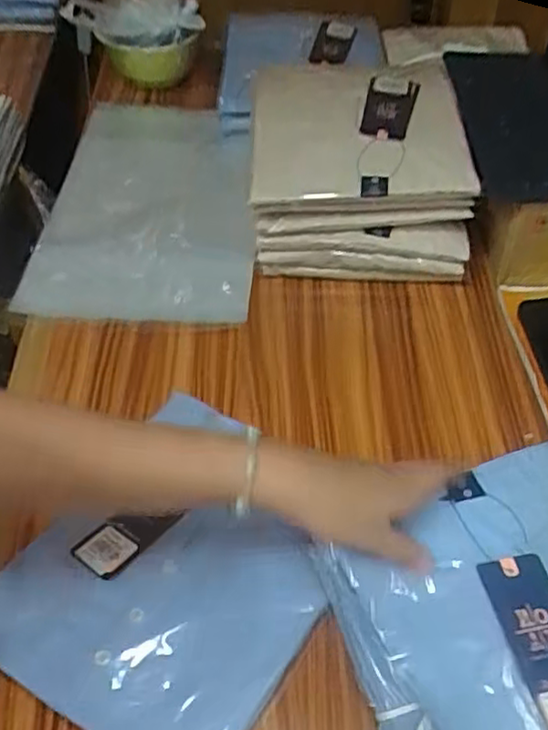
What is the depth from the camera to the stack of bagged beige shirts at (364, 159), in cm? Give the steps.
Edge pixels: (249, 180), (479, 180)
Physical size across the view ≈ 24.3 cm
Size in pixels = 479 − 249 = 230 px
Focal length ≈ 670 px
Depth = focal length × physical size / size in pixels = 670 × 24.3 / 230 = 70.8 cm
